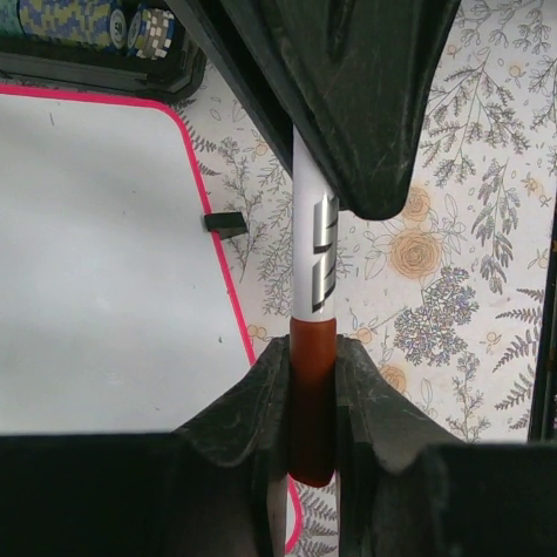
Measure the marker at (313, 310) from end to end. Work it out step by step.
Real span ≈ 7.4 cm
Endpoints: (312, 486), (315, 162)
Apparent span = √((315 - 312)² + (486 - 162)²) = 324 px
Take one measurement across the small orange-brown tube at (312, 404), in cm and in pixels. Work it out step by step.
Real span ≈ 3.9 cm
Endpoints: (312, 323), (312, 486)
Apparent span = 486 - 323 = 163 px
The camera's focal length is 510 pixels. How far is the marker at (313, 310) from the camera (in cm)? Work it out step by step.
Distance from the camera = focal length × real span / apparent span = 510 × 7.4 / 324 = 11.6 cm
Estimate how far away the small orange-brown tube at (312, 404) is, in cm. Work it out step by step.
Distance from the camera = focal length × real span / apparent span = 510 × 3.9 / 163 = 12.2 cm
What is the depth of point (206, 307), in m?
0.372
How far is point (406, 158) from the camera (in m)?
0.106
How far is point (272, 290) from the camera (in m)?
0.415
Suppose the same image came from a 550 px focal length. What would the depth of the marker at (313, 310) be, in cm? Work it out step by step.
Distance from the camera = focal length × real span / apparent span = 550 × 7.4 / 324 = 12.6 cm
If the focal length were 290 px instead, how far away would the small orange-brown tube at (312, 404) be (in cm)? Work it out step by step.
Distance from the camera = focal length × real span / apparent span = 290 × 3.9 / 163 = 6.9 cm
